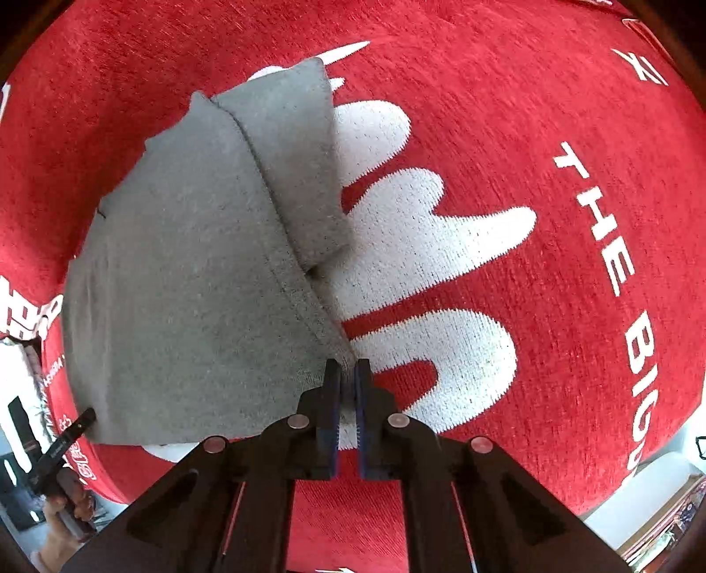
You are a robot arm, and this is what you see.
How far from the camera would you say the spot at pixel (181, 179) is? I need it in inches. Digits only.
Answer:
6.8
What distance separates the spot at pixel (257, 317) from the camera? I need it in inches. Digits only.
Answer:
5.7
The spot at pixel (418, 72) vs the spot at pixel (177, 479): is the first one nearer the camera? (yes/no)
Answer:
No.
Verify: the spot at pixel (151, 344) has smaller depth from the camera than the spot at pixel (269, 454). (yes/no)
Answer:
No.
